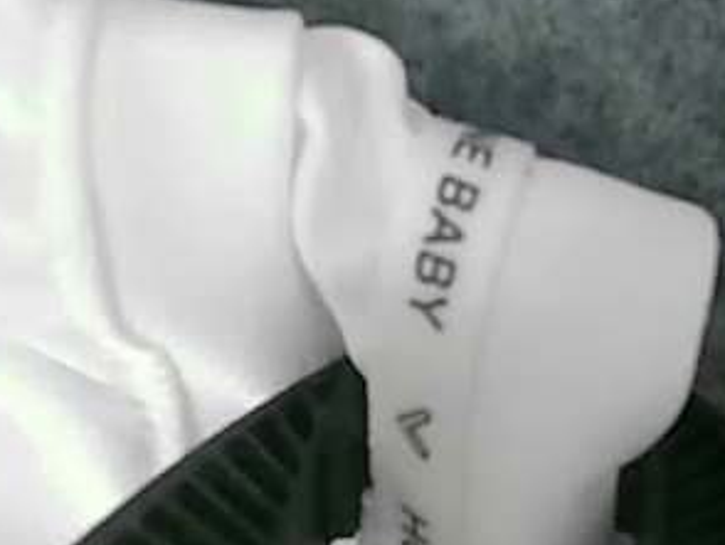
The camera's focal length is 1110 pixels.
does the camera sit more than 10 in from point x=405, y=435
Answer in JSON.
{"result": false}

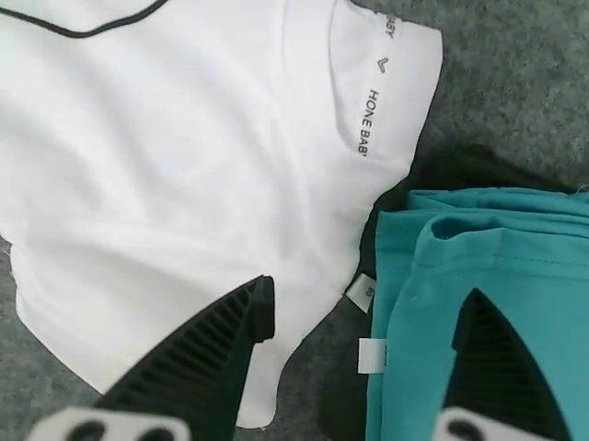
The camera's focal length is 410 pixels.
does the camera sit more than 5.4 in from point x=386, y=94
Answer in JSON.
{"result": true}

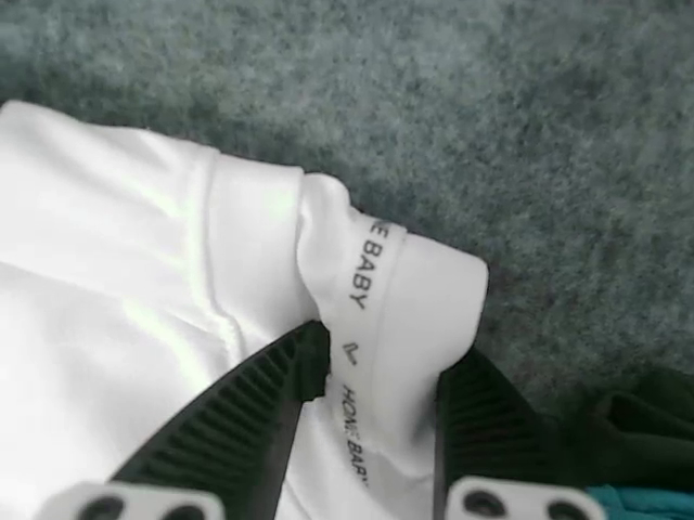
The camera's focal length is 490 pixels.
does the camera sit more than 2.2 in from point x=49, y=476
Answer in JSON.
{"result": true}

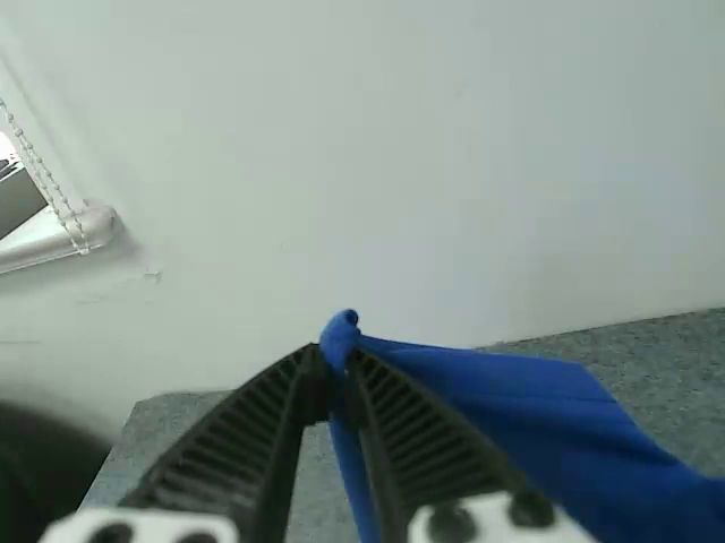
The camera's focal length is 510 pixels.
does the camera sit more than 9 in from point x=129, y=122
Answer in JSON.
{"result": true}

